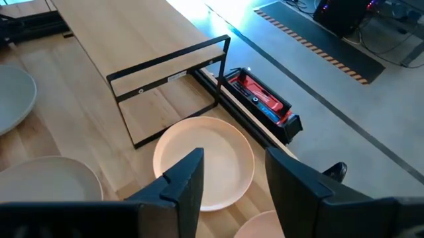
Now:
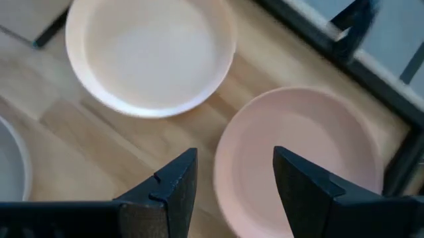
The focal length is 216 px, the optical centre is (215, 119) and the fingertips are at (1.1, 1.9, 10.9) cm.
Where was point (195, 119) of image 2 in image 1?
[216, 219]
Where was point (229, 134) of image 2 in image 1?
[239, 235]
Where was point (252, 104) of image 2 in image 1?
[259, 216]
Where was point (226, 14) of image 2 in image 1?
[251, 154]
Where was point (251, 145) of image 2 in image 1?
out of view
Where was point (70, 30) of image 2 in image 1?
[159, 144]
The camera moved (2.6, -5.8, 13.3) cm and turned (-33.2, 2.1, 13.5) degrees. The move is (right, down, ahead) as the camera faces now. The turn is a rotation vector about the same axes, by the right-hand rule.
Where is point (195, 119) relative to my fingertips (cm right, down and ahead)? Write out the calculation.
Same point in image 1: (216, 219)
Lens distortion: small
Corrected for the turn = (216, 219) rotated by (33.2, -2.1, -13.5) degrees = (215, 87)
Shift in y = 87 - 119 = -32 px
Pixels from centre = 87 - 119 = -32 px
Depth = (focal length · move down - pixels from centre · move ahead) / shift = (216 · (-5.8) - (-32) · 13.3) / (-32) = (-1252.8 - (-425.6)) / (-32) = -827.2 / (-32) = 25.9 cm
Right of the camera = (x - centre x) · depth / focal length = (195 - 215) · 25.9 / 216 = -2.4 cm
Down from the camera = (y - centre y) · depth / focal length = (119 - 119) · 25.9 / 216 = 0.0 cm
Offset = (right, down, depth) - fingertips = (-2.4, 0.0, 25.9) - (1.1, 1.9, 10.9) = (-3.5, -1.9, 15.0) cm
Between the fingers? no
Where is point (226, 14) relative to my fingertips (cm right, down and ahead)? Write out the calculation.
Same point in image 1: (251, 154)
Lens distortion: small
Corrected for the turn = (251, 154) rotated by (33.2, -2.1, -13.5) degrees = (237, 14)
Shift in x = 237 - 226 = 11 px
Pixels from centre = 237 - 215 = 22 px
Depth = (focal length · move right - pixels from centre · move ahead) / shift = (216 · 2.6 - 22 · 13.3) / 11 = (561.6 - 292.6) / 11 = 269 / 11 = 24.5 cm
Right of the camera ≈ 1.2 cm
Down from the camera ≈ -12.1 cm
Offset = (right, down, depth) - fingertips = (1.2, -12.1, 24.5) - (1.1, 1.9, 10.9) = (0.1, -14.0, 13.6) cm
Between the fingers? no
